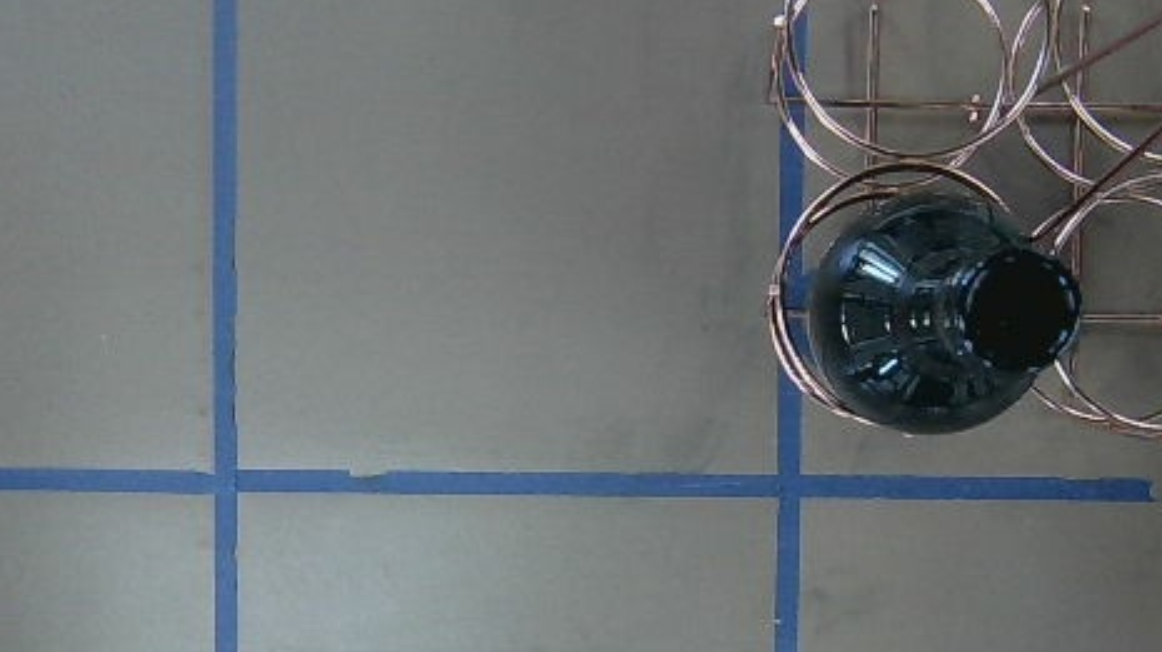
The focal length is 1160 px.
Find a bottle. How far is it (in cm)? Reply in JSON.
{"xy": [935, 316], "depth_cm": 26.0}
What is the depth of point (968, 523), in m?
0.495
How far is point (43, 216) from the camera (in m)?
0.499
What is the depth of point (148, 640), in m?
0.507
